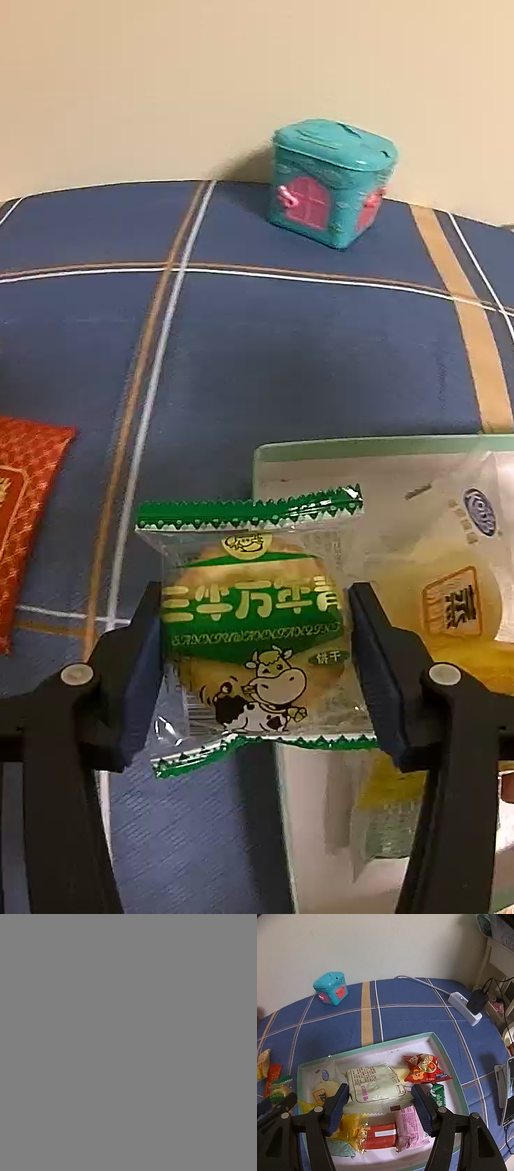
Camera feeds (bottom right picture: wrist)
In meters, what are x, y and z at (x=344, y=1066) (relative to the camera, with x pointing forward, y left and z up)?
(0.226, 0.080, -0.047)

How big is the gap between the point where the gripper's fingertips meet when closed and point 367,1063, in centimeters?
10.9

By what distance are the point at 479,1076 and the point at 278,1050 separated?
53.8cm

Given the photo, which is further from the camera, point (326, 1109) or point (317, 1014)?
point (317, 1014)

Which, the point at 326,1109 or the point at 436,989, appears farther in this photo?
the point at 436,989

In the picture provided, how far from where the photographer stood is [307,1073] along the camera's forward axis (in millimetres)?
212

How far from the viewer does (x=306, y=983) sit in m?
0.341

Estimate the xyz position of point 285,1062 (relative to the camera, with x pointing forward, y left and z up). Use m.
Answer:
(0.235, 0.263, -0.047)

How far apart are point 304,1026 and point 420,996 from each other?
35.5cm

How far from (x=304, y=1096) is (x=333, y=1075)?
0.100 meters

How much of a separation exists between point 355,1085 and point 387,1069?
0.042 meters

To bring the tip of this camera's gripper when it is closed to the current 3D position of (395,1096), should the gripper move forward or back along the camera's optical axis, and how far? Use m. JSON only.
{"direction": "back", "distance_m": 0.025}

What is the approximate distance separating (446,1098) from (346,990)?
387 mm

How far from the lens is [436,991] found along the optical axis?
359 millimetres

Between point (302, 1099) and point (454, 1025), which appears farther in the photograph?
point (454, 1025)

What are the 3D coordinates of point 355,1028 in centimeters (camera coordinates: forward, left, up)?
(27.8, 7.1, 3.3)

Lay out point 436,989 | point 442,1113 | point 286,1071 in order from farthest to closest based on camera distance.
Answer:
point 436,989
point 286,1071
point 442,1113

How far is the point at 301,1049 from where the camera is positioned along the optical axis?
25.4cm

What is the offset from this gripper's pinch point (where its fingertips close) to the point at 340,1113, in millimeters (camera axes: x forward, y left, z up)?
(-47, 30, -8)

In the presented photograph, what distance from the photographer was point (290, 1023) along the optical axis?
30.9 centimetres

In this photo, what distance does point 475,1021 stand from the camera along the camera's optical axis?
0.270 m

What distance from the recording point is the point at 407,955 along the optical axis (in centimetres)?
33.3

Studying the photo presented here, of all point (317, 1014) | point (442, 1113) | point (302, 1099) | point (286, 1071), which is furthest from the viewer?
point (317, 1014)

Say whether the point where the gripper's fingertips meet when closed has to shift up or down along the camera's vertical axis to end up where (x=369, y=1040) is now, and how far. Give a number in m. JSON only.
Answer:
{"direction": "up", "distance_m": 0.051}

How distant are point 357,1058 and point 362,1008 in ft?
0.488

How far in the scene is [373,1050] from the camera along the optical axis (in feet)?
0.754

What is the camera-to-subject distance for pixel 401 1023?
281 millimetres
